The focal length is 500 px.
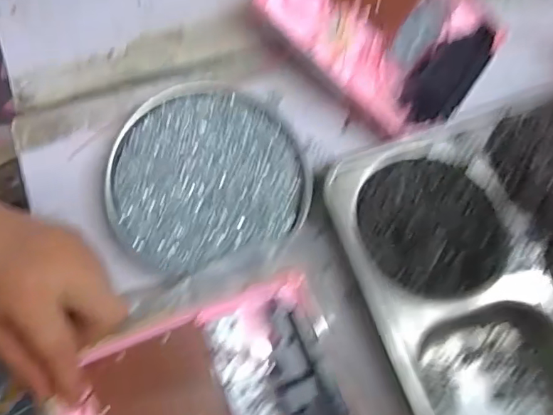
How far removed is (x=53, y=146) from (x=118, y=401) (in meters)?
0.180

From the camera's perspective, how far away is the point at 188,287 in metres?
0.316

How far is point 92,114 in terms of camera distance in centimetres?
35.8

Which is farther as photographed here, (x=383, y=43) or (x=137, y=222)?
(x=383, y=43)

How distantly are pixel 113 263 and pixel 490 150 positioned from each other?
265 millimetres

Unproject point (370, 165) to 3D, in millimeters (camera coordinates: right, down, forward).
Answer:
(61, -29, 350)

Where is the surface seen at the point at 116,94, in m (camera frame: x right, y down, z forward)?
(-0.120, -0.085, 0.362)

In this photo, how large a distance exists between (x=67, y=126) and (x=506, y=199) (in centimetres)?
30.7

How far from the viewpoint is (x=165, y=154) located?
0.346 m

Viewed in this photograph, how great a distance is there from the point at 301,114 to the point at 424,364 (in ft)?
0.620

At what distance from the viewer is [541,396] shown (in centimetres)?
36.3

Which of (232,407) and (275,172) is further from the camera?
(275,172)

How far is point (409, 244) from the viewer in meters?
0.343

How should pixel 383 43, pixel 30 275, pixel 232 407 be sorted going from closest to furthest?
1. pixel 30 275
2. pixel 232 407
3. pixel 383 43

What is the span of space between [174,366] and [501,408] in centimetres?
21.5

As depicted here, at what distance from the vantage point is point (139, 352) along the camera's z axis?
0.306 meters

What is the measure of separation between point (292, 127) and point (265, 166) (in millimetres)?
39

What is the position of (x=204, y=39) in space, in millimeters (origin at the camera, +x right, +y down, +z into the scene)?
(-55, -127, 372)

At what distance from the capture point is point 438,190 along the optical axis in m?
0.354

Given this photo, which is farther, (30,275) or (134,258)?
(134,258)

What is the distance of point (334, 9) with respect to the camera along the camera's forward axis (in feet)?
1.190

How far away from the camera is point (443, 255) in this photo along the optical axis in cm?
34.3

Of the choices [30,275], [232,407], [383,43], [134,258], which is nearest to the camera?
[30,275]
